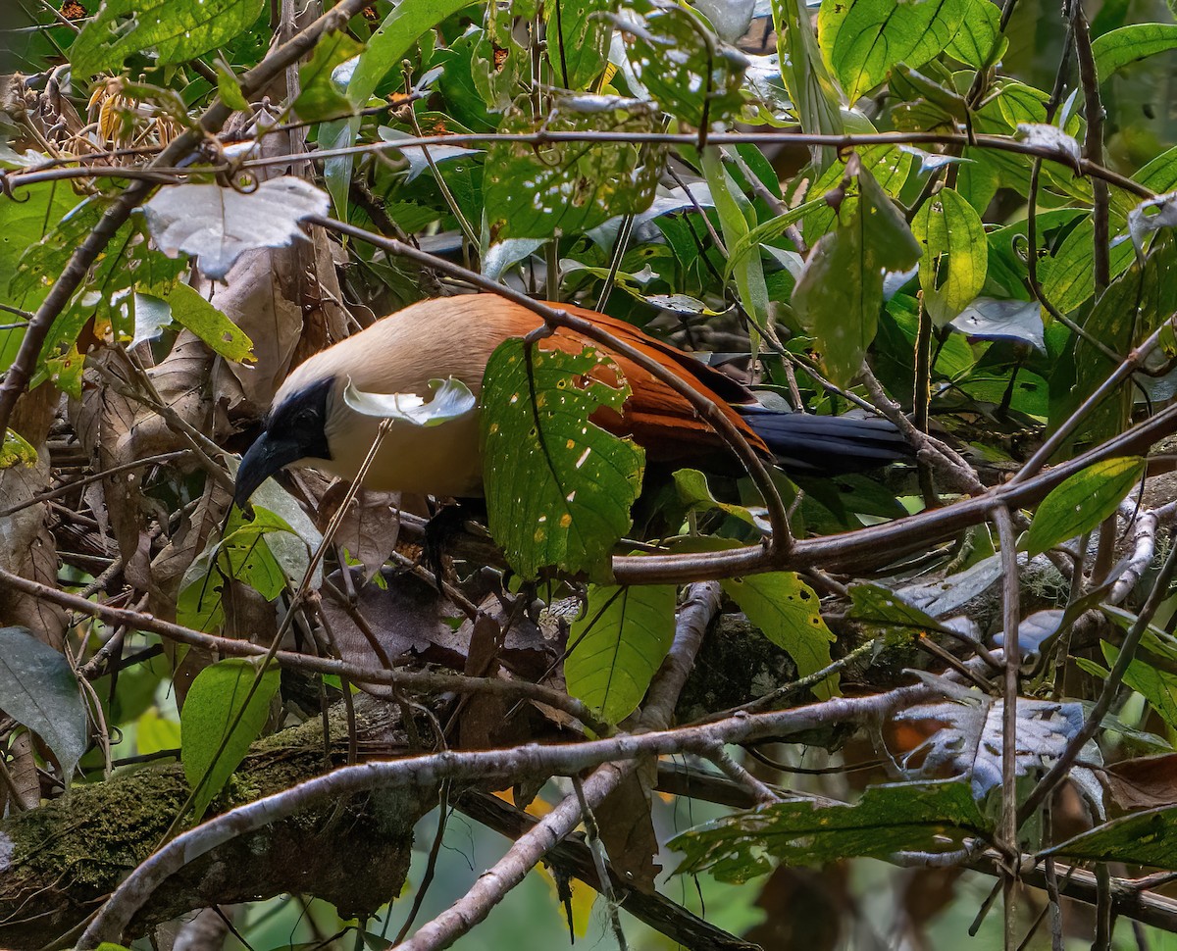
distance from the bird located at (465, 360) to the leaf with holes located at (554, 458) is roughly twenty-five centimetres
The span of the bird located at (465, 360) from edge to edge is eleven centimetres.
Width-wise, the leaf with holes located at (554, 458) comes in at seven centimetres.
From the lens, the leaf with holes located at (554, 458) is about sixty-five centimetres away.
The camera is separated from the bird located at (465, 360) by eighty-nine centimetres.
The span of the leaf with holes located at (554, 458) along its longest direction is nine centimetres.
